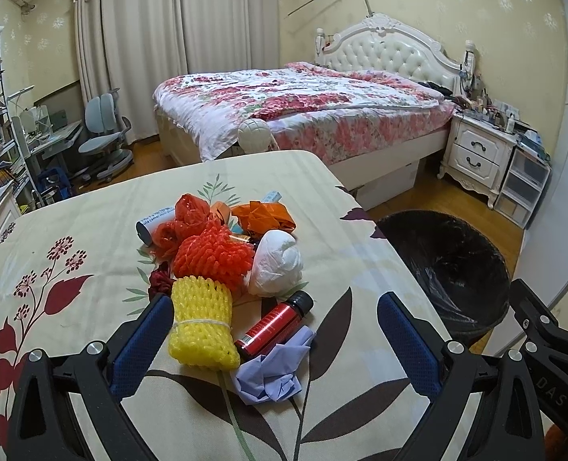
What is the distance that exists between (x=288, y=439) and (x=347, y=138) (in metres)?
0.94

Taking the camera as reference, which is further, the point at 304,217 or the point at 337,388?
the point at 304,217

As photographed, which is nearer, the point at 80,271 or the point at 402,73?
the point at 80,271

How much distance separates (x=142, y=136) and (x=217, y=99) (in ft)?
6.96

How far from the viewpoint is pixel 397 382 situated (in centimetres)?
15.1

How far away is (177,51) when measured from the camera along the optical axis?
2.06 meters

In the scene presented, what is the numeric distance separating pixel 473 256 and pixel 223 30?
127.54 inches

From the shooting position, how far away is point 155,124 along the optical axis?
243.0 cm

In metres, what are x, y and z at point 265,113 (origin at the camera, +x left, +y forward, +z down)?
(0.055, 0.696, -0.358)

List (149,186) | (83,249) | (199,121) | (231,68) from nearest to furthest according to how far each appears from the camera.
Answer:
(83,249)
(149,186)
(199,121)
(231,68)

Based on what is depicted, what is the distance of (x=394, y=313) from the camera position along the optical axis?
0.307 feet

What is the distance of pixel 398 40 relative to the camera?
1649 mm

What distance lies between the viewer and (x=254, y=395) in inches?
5.44

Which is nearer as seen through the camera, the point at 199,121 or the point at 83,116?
the point at 199,121

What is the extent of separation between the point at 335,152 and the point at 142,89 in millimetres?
2486

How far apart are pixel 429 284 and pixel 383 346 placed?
0.29 meters

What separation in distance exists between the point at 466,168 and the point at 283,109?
1548 mm

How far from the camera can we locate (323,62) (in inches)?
98.86

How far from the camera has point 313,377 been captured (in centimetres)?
16.0

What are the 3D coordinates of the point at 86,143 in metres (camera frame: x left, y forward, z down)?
(1.895, 1.712, -0.828)

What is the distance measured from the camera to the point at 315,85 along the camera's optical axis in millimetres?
1185

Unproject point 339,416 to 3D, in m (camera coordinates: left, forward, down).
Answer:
(-0.040, 0.135, 0.130)

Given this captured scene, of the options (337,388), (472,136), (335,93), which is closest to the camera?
(337,388)
